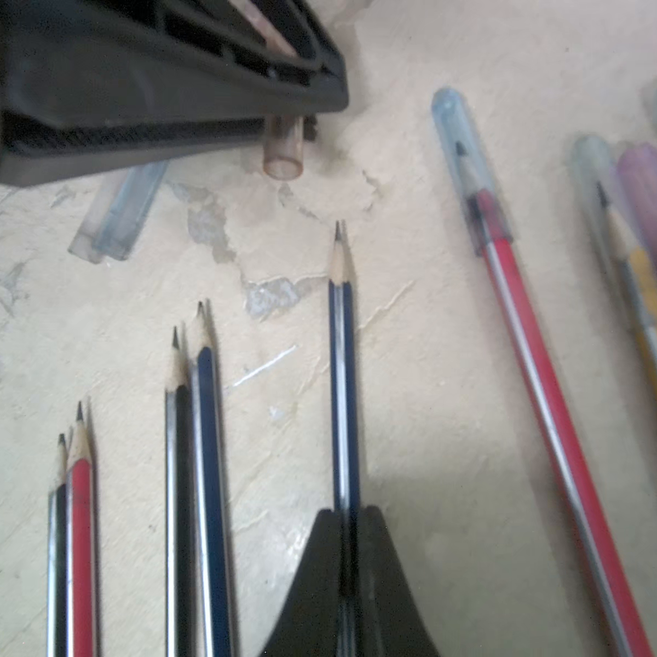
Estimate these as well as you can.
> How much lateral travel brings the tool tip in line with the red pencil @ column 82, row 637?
8.1 centimetres left
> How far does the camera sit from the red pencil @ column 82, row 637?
11.1 centimetres
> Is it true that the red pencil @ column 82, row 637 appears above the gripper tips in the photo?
no
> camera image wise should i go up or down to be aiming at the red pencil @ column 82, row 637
down
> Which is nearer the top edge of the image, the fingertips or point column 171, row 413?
point column 171, row 413
